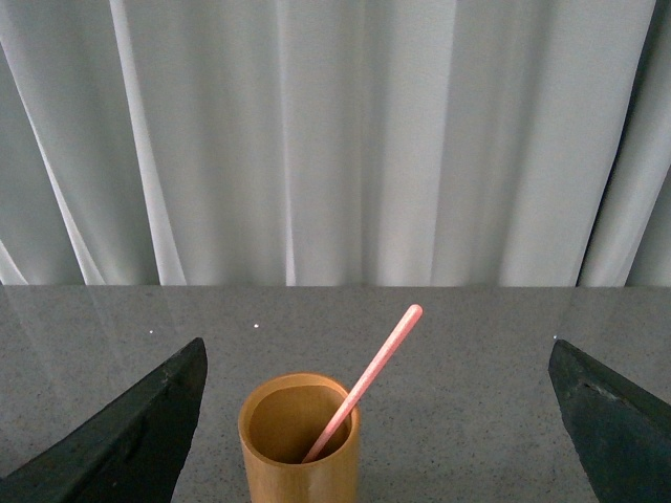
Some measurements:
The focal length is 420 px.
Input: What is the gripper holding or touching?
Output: Nothing.
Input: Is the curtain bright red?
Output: No, it's pale grey.
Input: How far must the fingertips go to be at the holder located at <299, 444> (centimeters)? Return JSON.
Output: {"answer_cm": 26.7}
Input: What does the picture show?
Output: A brown-orange cup with a pink stick leaning in it stands on a dark grey surface in front of a pale grey curtain, with dark gripper fingers at both sides.
